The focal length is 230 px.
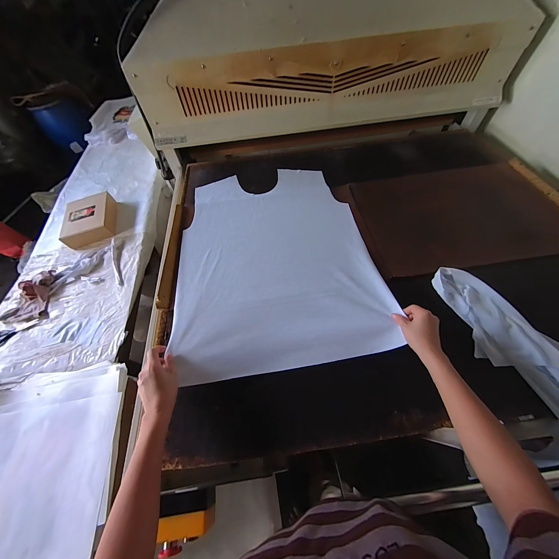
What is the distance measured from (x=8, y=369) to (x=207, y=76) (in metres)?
1.212

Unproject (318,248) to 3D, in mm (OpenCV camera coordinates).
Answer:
(118, -93, 704)

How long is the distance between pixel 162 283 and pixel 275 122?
76.5 centimetres

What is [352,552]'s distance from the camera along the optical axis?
241 millimetres

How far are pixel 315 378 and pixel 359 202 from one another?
1.878 ft

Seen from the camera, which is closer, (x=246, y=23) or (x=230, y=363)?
(x=230, y=363)

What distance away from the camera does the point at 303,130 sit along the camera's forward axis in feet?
3.186

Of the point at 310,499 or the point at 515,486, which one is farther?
the point at 310,499

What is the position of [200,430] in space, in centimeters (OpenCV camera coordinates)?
(-15.7, 30.0, 46.5)

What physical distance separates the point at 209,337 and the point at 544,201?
104.6 centimetres

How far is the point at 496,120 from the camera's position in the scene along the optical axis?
1.061 meters

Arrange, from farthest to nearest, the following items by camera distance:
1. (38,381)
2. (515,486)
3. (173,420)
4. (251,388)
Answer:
(38,381)
(251,388)
(173,420)
(515,486)

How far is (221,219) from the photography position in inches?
31.05

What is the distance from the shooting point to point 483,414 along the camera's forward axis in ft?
1.187

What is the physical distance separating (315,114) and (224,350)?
3.096ft

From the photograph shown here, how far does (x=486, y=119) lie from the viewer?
1088 mm

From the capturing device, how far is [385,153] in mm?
927

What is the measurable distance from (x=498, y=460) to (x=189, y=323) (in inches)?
23.43

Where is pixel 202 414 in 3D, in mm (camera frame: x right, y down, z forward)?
(-158, 275, 480)

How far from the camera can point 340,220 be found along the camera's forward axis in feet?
2.504

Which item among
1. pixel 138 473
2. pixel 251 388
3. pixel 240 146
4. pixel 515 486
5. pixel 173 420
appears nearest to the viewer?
pixel 515 486

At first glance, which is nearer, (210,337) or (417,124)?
(210,337)

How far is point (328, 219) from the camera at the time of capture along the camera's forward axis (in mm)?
773
